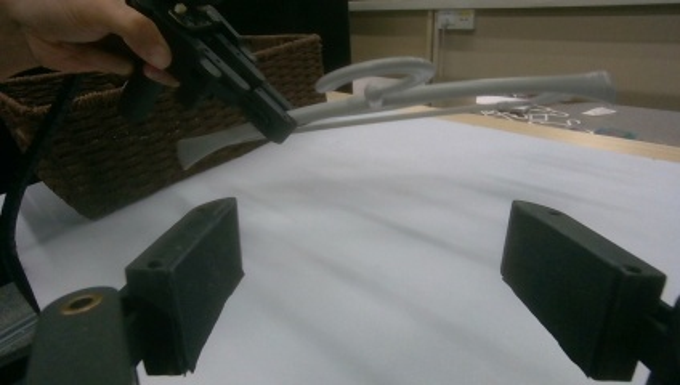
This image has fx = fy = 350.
Prompt: Estimate the distance from the camera to the point at 539,172. Measure in meters.
Response: 0.374 meters.

Prompt: Estimate the distance from the camera to the point at 121,217. Measure in meters.
Response: 0.379 meters.

Prompt: Estimate the distance from the camera to the point at 422,244. Measure in meters.
Response: 0.297 meters.

Prompt: Estimate the distance from the camera to the point at 619,28. Measure in meters.
Response: 1.222 meters.

Prompt: Estimate the distance from the camera to the point at 546,355. Measure in meters.
Response: 0.204 meters.

